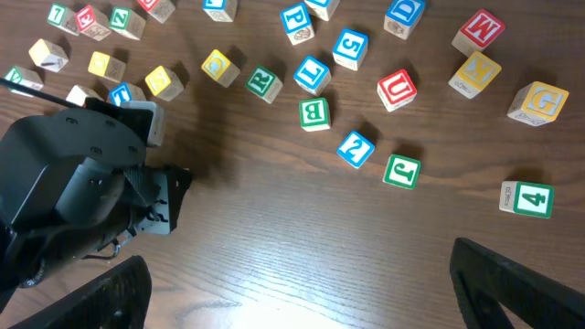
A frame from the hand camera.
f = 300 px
true width of the green-framed cube at (403, 168) (cm)	3
distance from camera to the block at (480, 31) (cm)	29
the green-framed cube at (403, 168) camera distance (cm)	30
